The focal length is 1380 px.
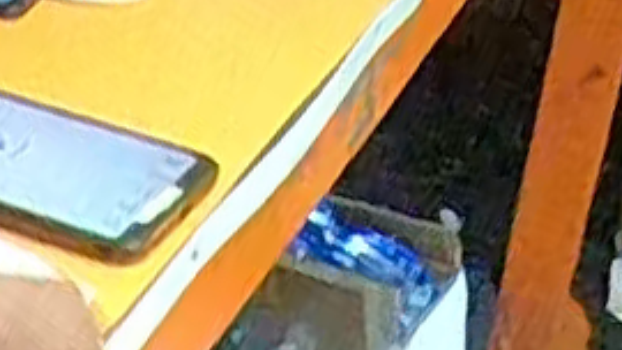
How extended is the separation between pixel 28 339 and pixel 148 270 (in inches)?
11.03

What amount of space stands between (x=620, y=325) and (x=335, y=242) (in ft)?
1.590

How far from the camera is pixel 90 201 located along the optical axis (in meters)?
0.552

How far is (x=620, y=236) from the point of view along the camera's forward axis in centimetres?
157.8

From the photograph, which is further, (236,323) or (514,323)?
(514,323)

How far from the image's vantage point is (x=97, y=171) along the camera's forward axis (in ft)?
1.859

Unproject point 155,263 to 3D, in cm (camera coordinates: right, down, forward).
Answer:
(-6.0, 3.5, 53.4)

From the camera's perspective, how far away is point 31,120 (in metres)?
0.588

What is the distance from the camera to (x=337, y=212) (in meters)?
1.229

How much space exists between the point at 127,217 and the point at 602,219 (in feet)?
3.652

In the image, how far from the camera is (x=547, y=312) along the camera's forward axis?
151.7cm

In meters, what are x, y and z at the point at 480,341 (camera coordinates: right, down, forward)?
(0.185, 0.183, 1.530)

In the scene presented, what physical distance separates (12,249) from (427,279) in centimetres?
74.9

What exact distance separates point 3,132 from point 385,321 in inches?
25.71

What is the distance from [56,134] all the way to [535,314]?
1.013 metres

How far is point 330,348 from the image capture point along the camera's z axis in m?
1.147

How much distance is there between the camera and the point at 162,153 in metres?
0.570

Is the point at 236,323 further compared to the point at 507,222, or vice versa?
the point at 507,222

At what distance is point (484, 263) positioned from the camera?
1.479 meters

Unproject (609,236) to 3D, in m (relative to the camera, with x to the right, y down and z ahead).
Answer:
(0.335, 0.068, 1.580)
